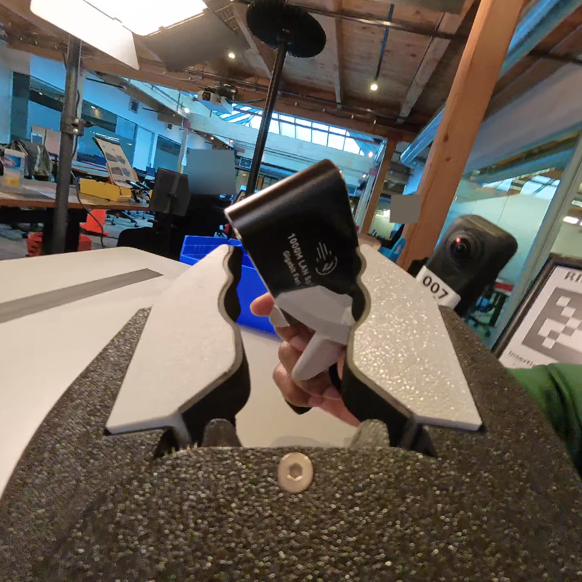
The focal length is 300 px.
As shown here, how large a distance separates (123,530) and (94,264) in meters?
0.68

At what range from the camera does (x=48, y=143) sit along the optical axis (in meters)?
4.20

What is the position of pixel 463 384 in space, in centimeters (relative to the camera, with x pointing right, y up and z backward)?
(4.0, -2.1, -6.9)

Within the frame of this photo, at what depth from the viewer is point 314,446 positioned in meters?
0.30

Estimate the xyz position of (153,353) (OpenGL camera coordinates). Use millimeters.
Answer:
(-35, -15, -78)

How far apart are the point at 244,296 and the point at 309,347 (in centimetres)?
34.1

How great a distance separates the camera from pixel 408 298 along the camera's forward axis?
93mm

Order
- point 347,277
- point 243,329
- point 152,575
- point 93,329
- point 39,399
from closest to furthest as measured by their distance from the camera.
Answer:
point 152,575, point 347,277, point 39,399, point 93,329, point 243,329

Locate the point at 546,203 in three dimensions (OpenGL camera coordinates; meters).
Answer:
(2.571, 0.889, -2.843)

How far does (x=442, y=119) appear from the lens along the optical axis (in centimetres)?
162.0

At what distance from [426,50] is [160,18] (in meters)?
4.50

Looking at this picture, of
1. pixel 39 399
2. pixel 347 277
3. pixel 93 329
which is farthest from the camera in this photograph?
pixel 93 329

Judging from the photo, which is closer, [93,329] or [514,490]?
[514,490]

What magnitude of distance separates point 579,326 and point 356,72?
5440mm

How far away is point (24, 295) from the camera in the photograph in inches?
16.68

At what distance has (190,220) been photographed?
2.25 meters

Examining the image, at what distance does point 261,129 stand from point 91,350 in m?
1.48

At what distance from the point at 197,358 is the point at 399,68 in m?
5.58

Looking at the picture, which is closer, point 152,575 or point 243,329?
point 152,575

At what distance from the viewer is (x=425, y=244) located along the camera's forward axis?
1.70 meters

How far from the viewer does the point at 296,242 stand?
0.434ft

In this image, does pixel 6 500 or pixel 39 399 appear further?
pixel 39 399

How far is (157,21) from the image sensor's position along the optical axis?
0.55 m
